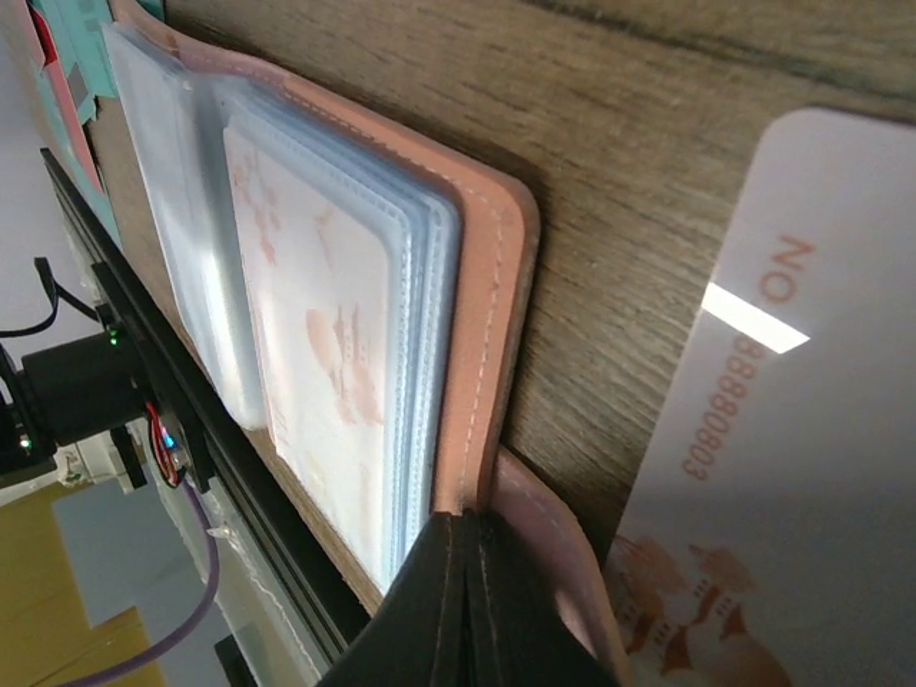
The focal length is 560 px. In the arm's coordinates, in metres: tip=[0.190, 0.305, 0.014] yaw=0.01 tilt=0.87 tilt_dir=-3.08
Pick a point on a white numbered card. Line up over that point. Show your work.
White numbered card: pixel (752, 430)
Going straight down, the gripper lands at: (484, 531)
Gap right in the image ≈ 0.036 m
Gap up in the image ≈ 0.044 m
Image right, in the arm's axes = (cos(yaw), sin(yaw)) = (cos(0.01), sin(0.01)) = (1.000, 0.010)
Image up, in the arm's axes = (-sin(yaw), cos(yaw)) = (-0.010, 1.000)
Move = gap right × image right + gap up × image up = 0.036 × (1.000, 0.010) + 0.044 × (-0.010, 1.000) = (0.036, 0.044) m
Goal = tip + move = (0.190, 0.305) + (0.036, 0.044) = (0.226, 0.349) m
Length of the move = √(0.036² + 0.044²) = 0.057 m
Lined up to begin with (within 0.02 m)? 0.057 ≥ 0.02, so no
